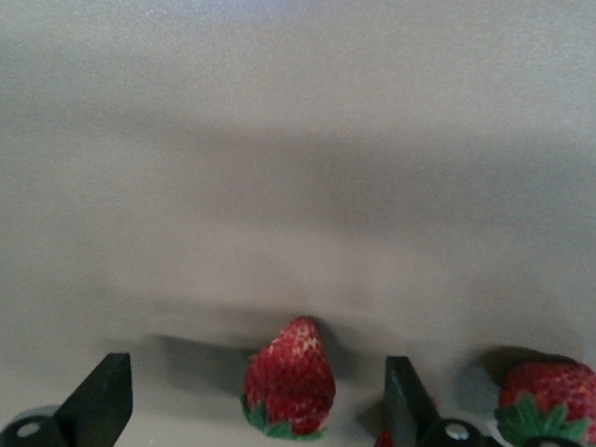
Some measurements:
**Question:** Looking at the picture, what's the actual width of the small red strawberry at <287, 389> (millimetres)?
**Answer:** about 28 millimeters

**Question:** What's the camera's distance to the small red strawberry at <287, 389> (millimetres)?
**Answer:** about 139 millimeters

